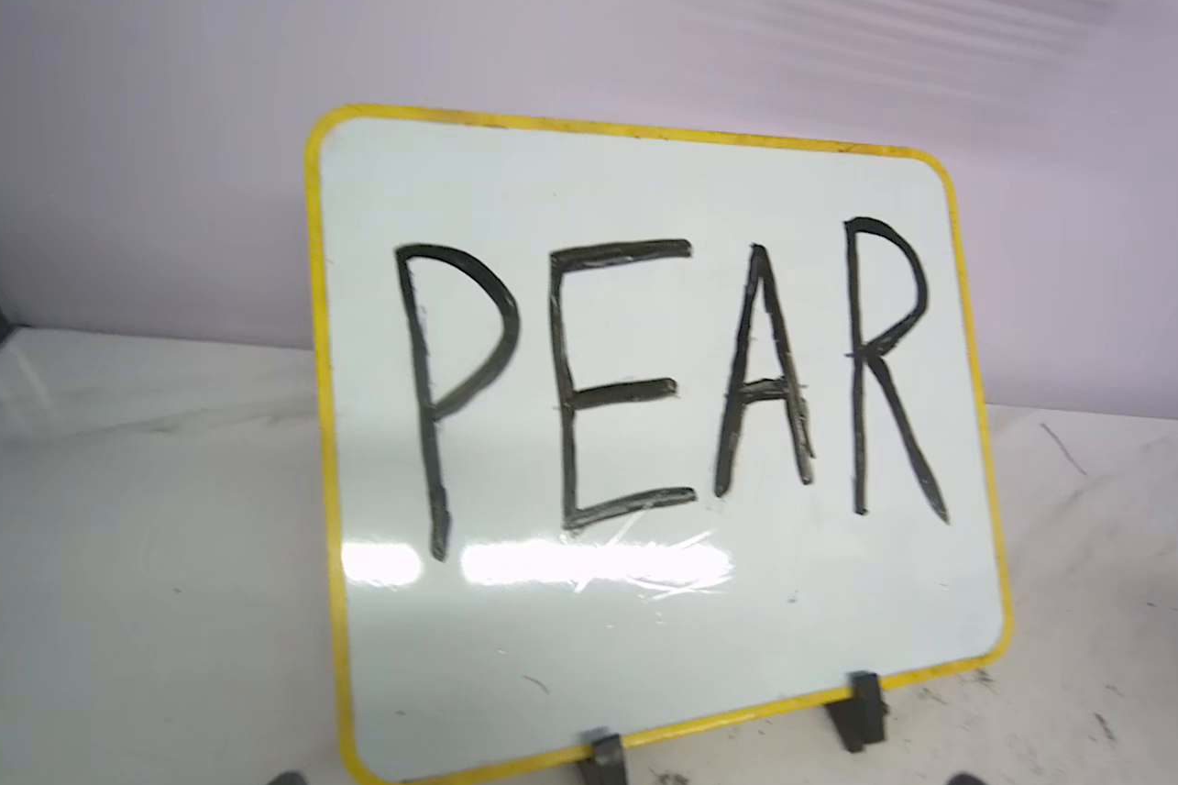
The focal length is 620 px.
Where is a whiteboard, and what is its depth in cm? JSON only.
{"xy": [584, 576], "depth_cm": 28.3}
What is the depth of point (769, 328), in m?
0.325
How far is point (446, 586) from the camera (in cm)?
26.5
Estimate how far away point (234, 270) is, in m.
0.444
